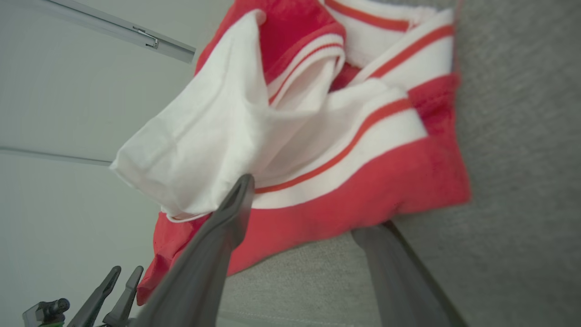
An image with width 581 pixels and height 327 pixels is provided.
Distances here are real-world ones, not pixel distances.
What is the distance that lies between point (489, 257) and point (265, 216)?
3.67 inches

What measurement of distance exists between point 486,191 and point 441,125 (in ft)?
0.075

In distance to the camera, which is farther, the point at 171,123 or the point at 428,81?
the point at 171,123

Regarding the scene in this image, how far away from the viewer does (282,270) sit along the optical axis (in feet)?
0.477

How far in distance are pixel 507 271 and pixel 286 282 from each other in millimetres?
116

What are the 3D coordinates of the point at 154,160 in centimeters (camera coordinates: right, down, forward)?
(-7.6, -0.1, 12.3)

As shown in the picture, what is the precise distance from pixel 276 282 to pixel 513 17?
17.1 cm

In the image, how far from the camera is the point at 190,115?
123mm

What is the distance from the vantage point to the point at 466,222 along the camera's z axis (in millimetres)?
68

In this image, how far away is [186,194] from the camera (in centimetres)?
13.2

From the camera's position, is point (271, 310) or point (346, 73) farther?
point (271, 310)

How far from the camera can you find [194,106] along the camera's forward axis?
0.401ft

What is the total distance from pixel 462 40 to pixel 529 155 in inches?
1.42

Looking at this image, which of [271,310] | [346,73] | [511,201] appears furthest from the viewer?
[271,310]

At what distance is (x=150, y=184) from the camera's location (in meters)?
0.125

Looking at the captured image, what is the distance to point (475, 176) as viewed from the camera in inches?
2.53

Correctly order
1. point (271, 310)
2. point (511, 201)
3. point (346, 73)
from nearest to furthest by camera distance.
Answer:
point (511, 201), point (346, 73), point (271, 310)

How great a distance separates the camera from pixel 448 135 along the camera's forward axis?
2.69 inches

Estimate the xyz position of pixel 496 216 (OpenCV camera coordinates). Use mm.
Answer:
(58, 16, 62)

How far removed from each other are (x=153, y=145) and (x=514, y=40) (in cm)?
15.0

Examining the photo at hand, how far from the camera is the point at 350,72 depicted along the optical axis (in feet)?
0.308

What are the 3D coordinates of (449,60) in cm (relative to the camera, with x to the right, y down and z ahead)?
(4.6, -3.0, 6.5)
